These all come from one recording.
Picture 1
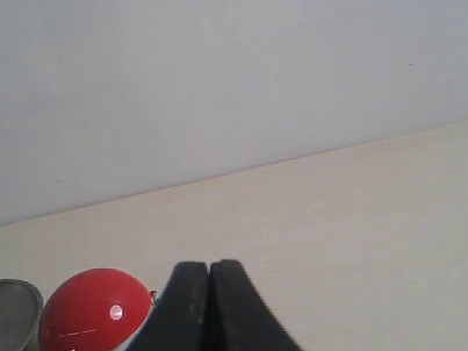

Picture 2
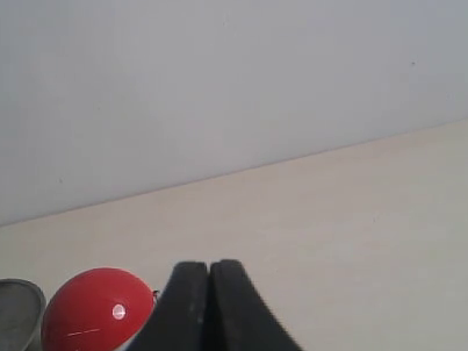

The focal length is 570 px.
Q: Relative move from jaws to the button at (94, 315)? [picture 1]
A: Left 7.9 centimetres, down 19.7 centimetres, forward 25.7 centimetres.
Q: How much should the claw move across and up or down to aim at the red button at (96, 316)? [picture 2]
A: Left 7.8 centimetres, down 19.8 centimetres.
